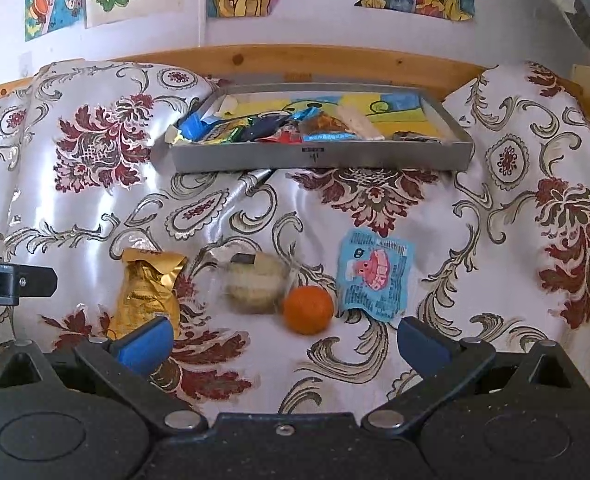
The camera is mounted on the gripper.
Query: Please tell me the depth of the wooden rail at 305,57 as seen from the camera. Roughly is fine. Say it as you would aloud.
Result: fifty-four centimetres
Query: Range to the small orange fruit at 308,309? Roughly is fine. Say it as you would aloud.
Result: twenty-five centimetres
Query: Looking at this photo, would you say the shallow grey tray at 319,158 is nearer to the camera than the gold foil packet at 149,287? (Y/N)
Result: N
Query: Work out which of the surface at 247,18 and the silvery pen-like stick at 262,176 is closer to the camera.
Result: the silvery pen-like stick at 262,176
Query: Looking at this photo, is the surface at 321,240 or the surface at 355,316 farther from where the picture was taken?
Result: the surface at 321,240
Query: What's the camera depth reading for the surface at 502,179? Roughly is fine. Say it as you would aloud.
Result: thirty-four centimetres
